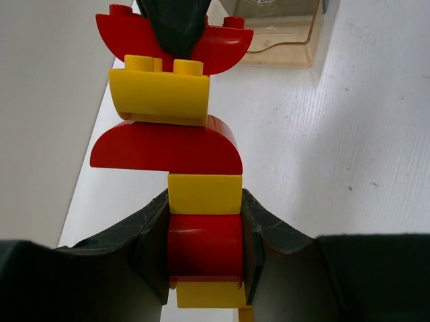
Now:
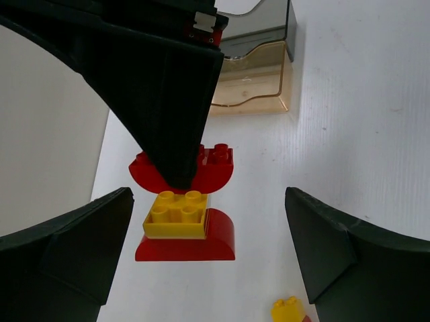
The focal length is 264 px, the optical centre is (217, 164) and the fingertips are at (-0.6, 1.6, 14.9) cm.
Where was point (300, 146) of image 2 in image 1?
[318, 105]
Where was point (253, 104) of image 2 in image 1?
[275, 55]
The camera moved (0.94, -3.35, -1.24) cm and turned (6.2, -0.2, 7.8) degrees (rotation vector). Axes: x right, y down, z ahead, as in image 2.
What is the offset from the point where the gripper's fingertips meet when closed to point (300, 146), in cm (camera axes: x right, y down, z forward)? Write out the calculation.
Match in image 1: (318, 105)
Lens distortion: small
Without the rotation = (318, 105) rotated by (-6.2, 0.2, -7.8) degrees = (310, 121)
Disparity in y = 121 - 146 = -25 px
Pixels from centre = 121 - 164 = -43 px
Depth = (focal length * move down - pixels from centre * move ahead) / disparity = (264 * (-3.35) - (-43) * (-1.24)) / (-25) = (-884.4 - 53.32) / (-25) = -937.72 / (-25) = 37.5 cm
Right of the camera = (x - centre x) * depth / focal length = (300 - 217) * 37.5 / 264 = 11.8 cm
Down from the camera = (y - centre y) * depth / focal length = (146 - 164) * 37.5 / 264 = -2.6 cm
Offset = (right, down, depth) - fingertips = (11.8, -2.6, 37.5) - (-0.6, 1.6, 14.9) = (12.4, -4.2, 22.6) cm
Would closing now pinch that exact spot? no
